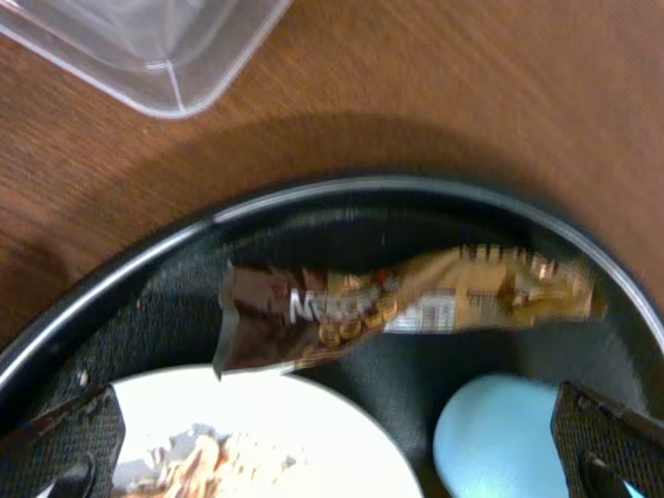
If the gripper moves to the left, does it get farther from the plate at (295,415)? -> no
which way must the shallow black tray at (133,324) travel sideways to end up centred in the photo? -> right
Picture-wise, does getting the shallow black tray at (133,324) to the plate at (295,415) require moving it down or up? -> down
